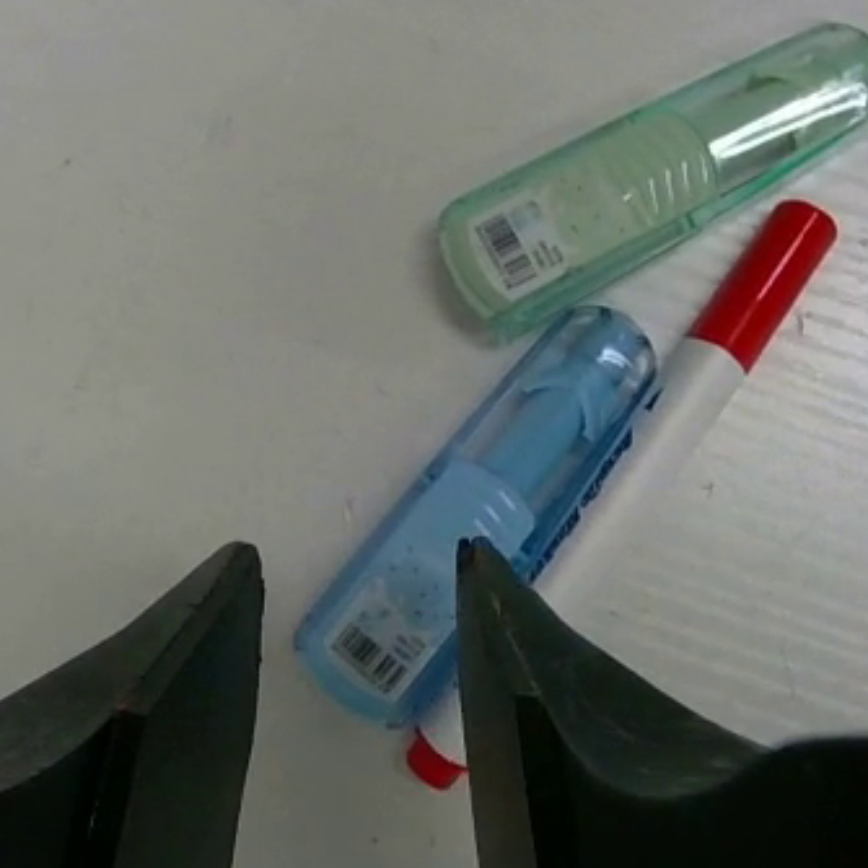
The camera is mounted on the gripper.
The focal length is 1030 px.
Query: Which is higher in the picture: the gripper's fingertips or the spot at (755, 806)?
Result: The gripper's fingertips.
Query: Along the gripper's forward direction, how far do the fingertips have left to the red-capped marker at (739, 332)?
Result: 5.3 cm.
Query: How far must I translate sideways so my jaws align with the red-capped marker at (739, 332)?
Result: Right 6.9 cm.
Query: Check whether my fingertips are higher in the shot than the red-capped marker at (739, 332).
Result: No.
